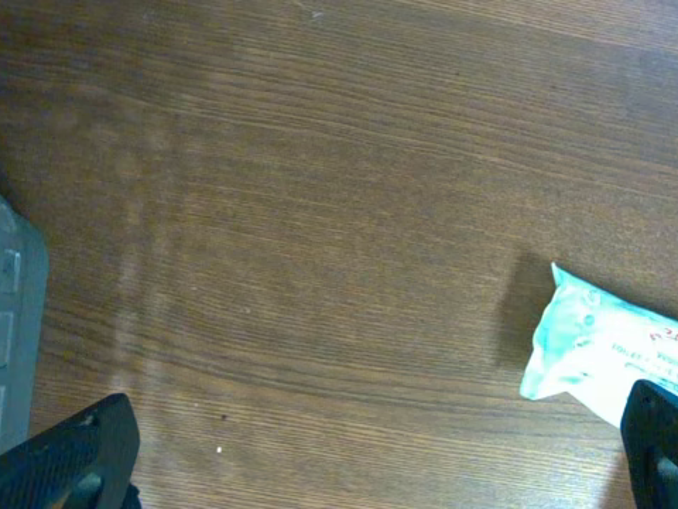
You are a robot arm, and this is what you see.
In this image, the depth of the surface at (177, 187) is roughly 30.1 cm.
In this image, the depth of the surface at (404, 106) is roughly 30.6 cm.
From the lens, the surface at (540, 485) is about 27.6 cm away.
